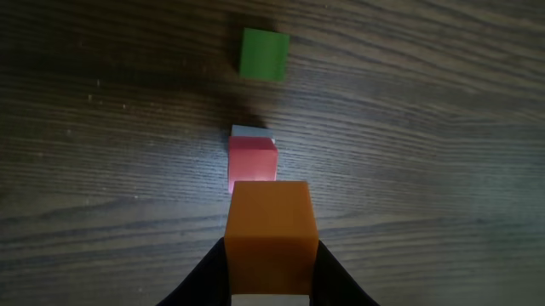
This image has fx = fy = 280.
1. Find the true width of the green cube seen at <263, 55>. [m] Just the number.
0.028
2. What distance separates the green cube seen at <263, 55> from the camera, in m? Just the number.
0.156
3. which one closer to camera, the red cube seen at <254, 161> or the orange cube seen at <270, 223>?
orange cube
